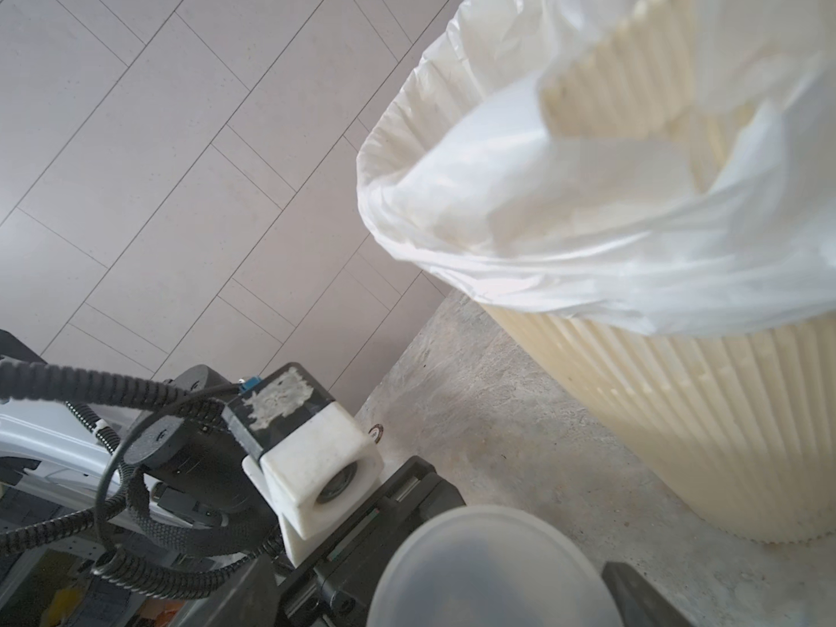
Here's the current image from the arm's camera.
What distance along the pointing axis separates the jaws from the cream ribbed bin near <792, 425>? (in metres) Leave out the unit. 0.056
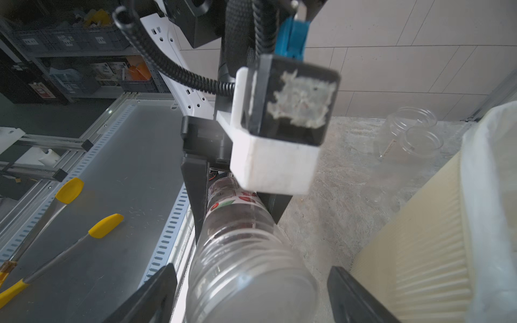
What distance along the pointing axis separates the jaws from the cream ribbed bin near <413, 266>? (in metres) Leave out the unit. 0.052
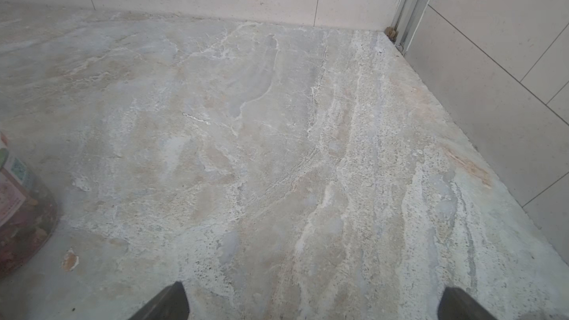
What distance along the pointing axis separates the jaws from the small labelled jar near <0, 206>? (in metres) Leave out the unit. 0.038
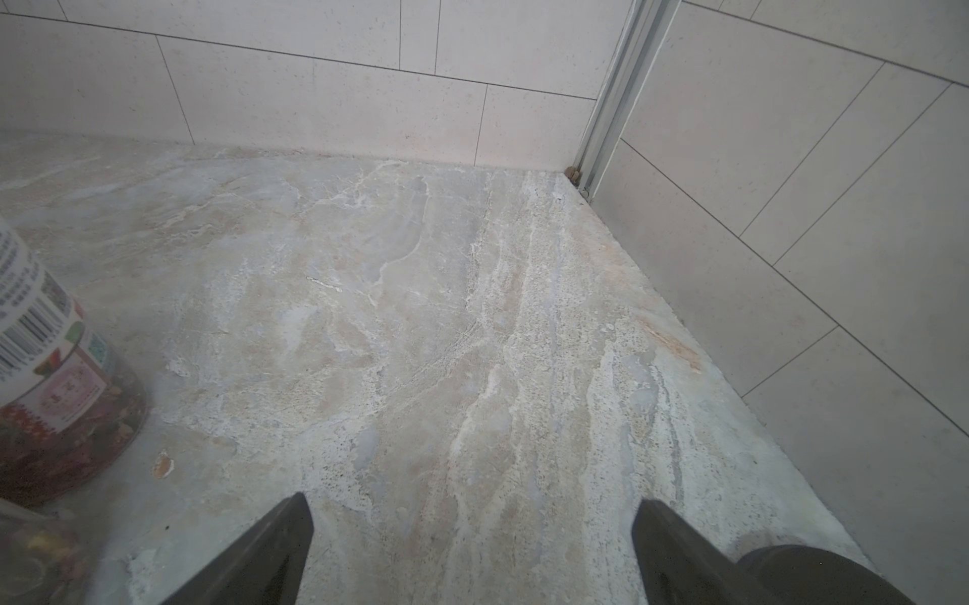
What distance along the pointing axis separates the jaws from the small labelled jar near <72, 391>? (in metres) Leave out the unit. 0.037
